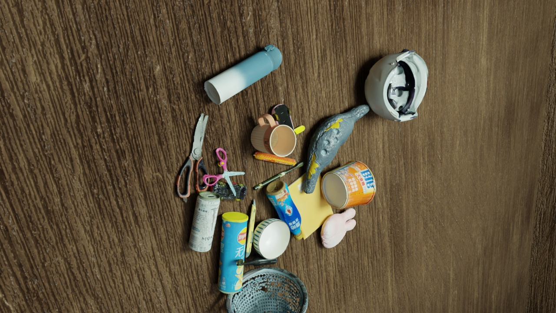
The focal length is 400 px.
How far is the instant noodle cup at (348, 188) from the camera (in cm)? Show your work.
Opposite edges: (321, 185), (375, 186)
Actual span parallel to the image plane: about 17.3 cm
Apparent span = sqrt((375 - 321)^2 + (186 - 185)^2) = 54 px
Distance = focal length * actual span / apparent span = 400 * 17.3 / 54 = 128.1 cm
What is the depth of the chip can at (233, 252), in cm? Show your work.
Opposite edges: (234, 211), (230, 293)
Actual span parallel to the image plane: about 22.4 cm
Apparent span = sqrt((234 - 230)^2 + (293 - 211)^2) = 82 px
Distance = focal length * actual span / apparent span = 400 * 22.4 / 82 = 109.3 cm
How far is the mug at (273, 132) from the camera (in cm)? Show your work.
Opposite edges: (253, 128), (294, 148)
Actual span parallel to the image plane: about 12.2 cm
Apparent span = sqrt((294 - 253)^2 + (148 - 128)^2) = 46 px
Distance = focal length * actual span / apparent span = 400 * 12.2 / 46 = 106.1 cm
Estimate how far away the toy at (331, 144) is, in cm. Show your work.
Opposite edges: (364, 104), (304, 192)
Actual span parallel to the image plane: about 32.8 cm
Apparent span = sqrt((364 - 304)^2 + (192 - 104)^2) = 107 px
Distance = focal length * actual span / apparent span = 400 * 32.8 / 107 = 122.6 cm
